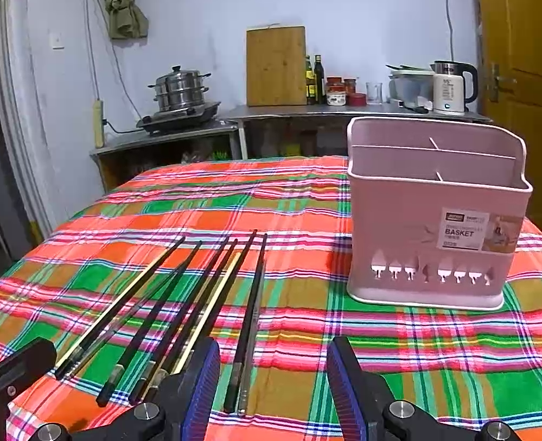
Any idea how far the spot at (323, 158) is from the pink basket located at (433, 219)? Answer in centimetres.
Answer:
Somewhere around 47.3 cm.
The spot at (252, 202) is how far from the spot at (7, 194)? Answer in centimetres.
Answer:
roughly 184.4 cm
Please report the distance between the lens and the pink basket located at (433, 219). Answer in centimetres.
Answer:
It's about 22.1 cm away.
